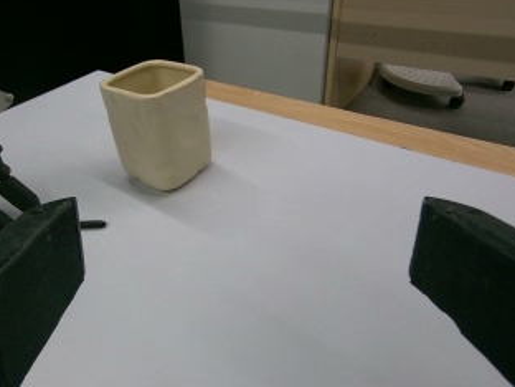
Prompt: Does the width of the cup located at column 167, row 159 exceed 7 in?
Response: Nope.

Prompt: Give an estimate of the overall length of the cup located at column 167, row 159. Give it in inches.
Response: 5.2 in.

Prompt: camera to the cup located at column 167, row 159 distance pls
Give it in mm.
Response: 341 mm.

